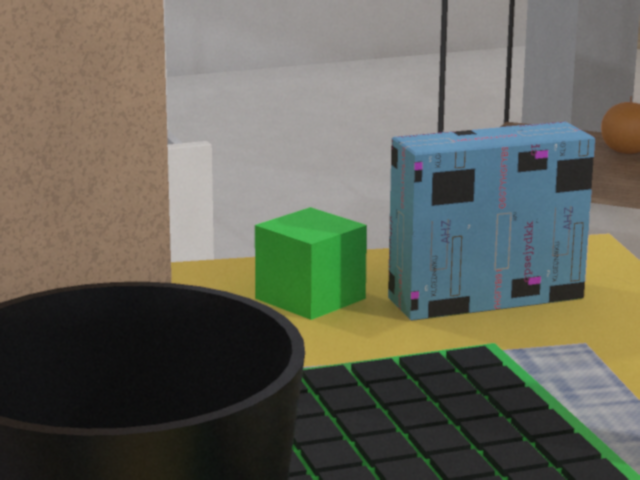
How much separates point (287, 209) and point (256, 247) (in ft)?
7.044

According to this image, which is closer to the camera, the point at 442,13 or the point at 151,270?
the point at 151,270

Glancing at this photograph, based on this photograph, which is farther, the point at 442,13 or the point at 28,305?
the point at 442,13

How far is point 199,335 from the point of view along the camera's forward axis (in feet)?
1.296

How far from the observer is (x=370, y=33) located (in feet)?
12.869

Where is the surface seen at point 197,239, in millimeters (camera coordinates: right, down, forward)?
(-110, 0, 1381)

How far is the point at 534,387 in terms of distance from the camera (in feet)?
1.828

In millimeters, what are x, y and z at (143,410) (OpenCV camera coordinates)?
(-46, 45, 403)

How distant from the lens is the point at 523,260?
0.659m

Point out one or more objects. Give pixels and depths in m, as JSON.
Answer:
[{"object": "block", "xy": [310, 262], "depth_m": 0.643}]

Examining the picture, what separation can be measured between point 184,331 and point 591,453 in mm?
169

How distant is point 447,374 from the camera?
56.0 centimetres

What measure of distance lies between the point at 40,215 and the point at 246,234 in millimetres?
2284

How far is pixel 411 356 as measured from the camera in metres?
0.575

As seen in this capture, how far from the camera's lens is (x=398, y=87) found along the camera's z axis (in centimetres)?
367.0

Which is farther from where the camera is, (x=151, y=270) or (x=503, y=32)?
(x=503, y=32)

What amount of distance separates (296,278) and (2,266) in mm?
267

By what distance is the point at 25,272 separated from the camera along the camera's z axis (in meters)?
0.400
